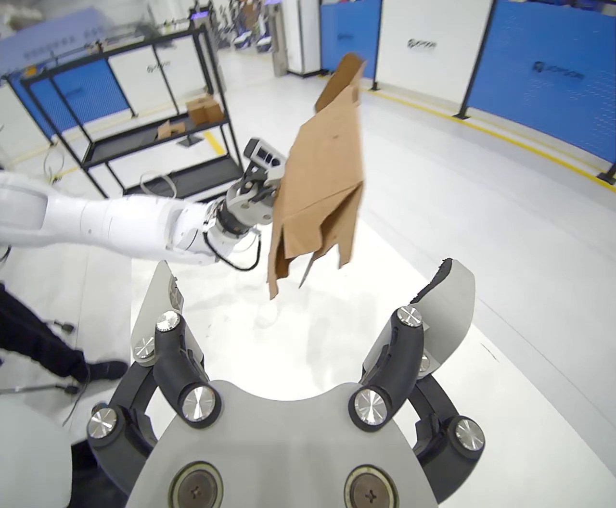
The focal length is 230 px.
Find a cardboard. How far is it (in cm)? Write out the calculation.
Position in the image: (167, 129)
Opposite edges: (157, 132), (184, 124)
Size in the image = √((184 - 157)² + (132 - 124)²) = 28 px
True size ≈ 14.3 cm
Distance = focal length × true size / size in the image = 230 × 14.3 / 28 = 117.5 cm
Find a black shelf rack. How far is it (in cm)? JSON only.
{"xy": [208, 179], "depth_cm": 137.3}
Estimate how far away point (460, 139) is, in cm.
200.4
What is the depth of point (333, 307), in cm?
45.8
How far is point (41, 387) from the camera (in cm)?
93.5
